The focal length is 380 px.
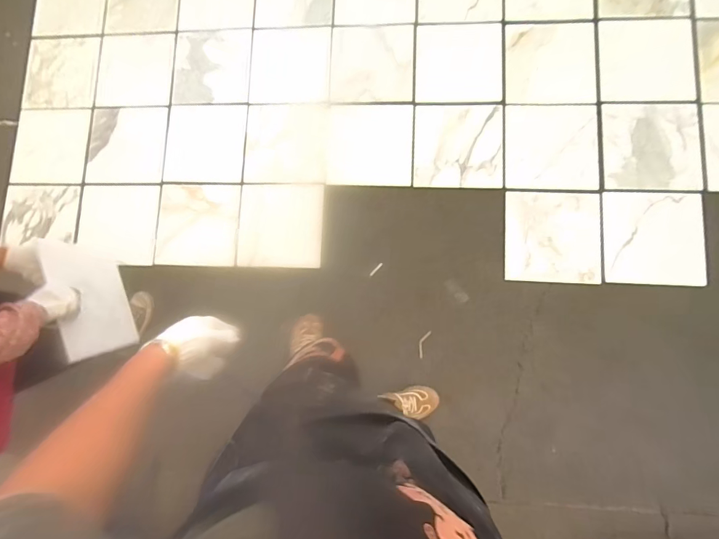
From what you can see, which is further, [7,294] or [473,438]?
[473,438]

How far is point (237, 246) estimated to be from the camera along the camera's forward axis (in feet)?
4.44

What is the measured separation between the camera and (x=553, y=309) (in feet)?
3.90

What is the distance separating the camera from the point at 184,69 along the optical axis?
1.39m

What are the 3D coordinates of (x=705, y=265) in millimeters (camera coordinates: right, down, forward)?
(1080, -12, 1171)

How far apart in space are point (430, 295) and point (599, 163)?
69.8 cm

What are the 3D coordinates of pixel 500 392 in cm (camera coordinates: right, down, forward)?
(47.2, 41.2, 126.0)

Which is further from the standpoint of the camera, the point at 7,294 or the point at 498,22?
the point at 498,22

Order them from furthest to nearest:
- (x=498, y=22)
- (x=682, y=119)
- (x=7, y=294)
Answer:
1. (x=498, y=22)
2. (x=682, y=119)
3. (x=7, y=294)

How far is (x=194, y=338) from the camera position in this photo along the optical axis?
501 mm

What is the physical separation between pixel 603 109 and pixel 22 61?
2086 mm

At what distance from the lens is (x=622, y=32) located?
1.29 metres

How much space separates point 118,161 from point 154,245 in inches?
14.00

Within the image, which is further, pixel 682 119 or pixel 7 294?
pixel 682 119

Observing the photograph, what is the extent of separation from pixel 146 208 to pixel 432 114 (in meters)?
1.07

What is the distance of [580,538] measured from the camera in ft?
3.90

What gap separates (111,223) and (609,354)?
2.02 meters

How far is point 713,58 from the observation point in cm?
114.8

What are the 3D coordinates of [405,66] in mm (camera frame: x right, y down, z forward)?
(164, -716, 1325)

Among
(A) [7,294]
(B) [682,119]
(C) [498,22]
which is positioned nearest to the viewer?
(A) [7,294]

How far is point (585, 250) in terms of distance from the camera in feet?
4.05

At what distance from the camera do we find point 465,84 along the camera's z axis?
129.6 cm

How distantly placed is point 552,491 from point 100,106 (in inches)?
81.80
